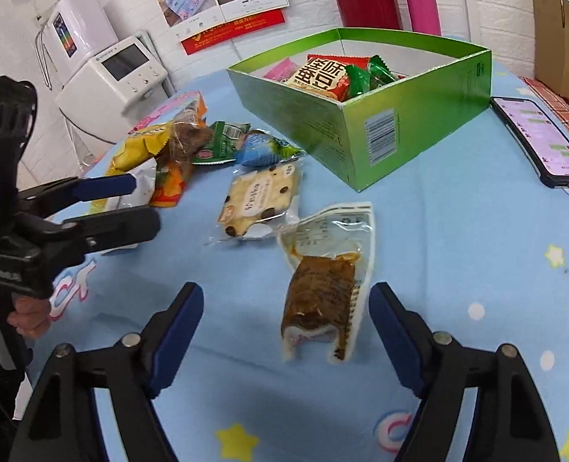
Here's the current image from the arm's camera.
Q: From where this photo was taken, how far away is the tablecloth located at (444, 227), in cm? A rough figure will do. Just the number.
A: 14
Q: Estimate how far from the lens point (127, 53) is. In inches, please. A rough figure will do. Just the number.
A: 23
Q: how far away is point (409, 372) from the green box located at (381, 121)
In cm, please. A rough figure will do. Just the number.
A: 14
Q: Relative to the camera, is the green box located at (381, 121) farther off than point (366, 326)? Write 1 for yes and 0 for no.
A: 1
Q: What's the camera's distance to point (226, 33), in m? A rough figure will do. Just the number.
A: 0.58
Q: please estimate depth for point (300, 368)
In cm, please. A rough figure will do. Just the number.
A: 12
